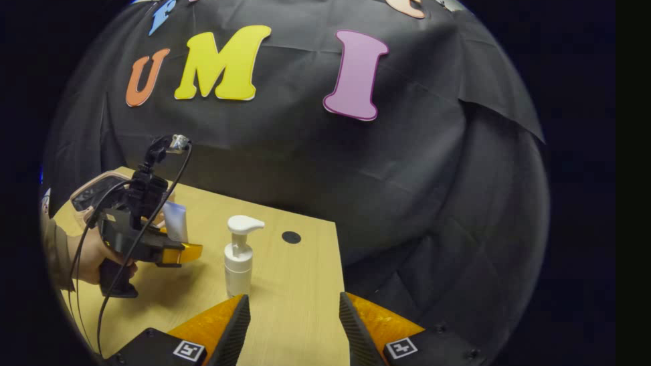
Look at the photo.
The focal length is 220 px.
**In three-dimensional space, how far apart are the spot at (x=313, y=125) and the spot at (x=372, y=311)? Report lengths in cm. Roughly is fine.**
64 cm

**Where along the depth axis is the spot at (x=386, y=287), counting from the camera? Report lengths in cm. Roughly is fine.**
98 cm

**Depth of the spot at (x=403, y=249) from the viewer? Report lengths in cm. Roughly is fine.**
89 cm

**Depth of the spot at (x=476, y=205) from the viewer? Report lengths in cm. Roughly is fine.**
66 cm

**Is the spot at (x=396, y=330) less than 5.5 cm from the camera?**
No

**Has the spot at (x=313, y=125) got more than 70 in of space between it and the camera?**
No

